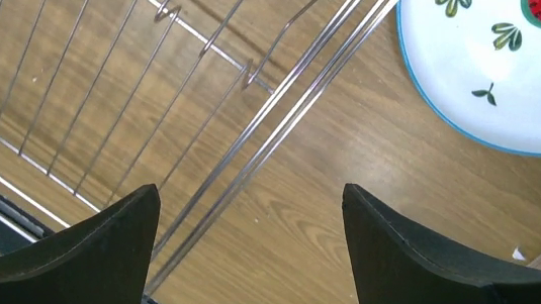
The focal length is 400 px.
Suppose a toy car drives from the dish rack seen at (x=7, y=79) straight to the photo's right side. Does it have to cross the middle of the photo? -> Yes
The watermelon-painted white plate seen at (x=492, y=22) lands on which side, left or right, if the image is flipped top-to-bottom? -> Right
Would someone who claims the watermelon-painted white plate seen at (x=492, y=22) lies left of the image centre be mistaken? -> Yes
